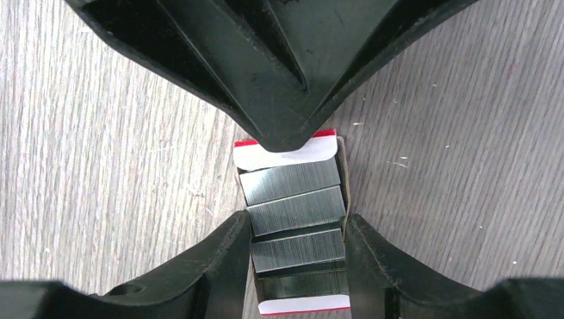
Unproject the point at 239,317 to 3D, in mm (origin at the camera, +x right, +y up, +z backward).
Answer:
(-13, -49, -114)

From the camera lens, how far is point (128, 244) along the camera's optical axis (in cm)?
16.2

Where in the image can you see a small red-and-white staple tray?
[283,156]

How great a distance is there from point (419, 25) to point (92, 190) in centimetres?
14.5

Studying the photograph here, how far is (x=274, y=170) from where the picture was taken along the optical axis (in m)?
0.14

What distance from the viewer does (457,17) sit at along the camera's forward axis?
0.433 feet

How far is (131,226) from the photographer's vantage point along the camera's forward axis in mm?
160

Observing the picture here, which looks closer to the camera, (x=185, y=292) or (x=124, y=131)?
(x=185, y=292)

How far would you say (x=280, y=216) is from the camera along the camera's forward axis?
0.14m

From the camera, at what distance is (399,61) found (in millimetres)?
137

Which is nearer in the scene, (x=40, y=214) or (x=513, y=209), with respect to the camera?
(x=513, y=209)

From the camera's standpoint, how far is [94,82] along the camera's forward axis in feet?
0.50

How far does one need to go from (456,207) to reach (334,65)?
0.293 ft

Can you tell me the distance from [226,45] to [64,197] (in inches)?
4.65

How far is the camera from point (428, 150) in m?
0.14

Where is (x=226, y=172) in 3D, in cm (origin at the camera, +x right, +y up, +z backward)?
(-2.2, -0.5, -15.1)

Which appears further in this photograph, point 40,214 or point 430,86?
point 40,214

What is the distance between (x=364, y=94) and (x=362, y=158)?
2.4 centimetres
